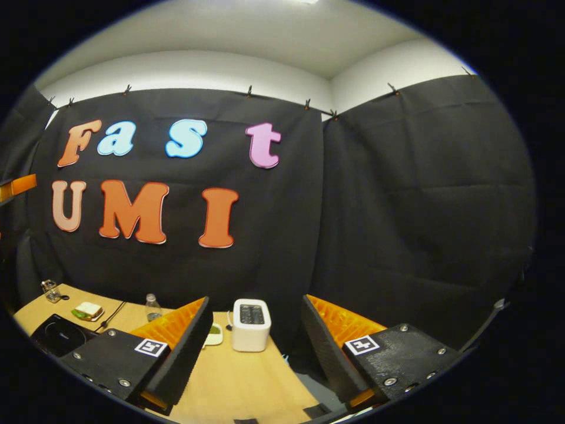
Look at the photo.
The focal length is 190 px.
When the surface at (366, 311) and the surface at (244, 99) are compared by distance to the camera, the closer is the surface at (366, 311).
The real-world distance between the surface at (143, 307) and the surface at (219, 196) is approximately 27 inches.
The segment joining the surface at (366, 311) and the surface at (314, 261) has a length of 16 inches.
A straight line from the surface at (282, 103) to the surface at (308, 121) would be 7 inches long.
The distance between the lens and the surface at (143, 307) is 22 inches.
Looking through the camera, the surface at (314, 261) is about 36 inches away.
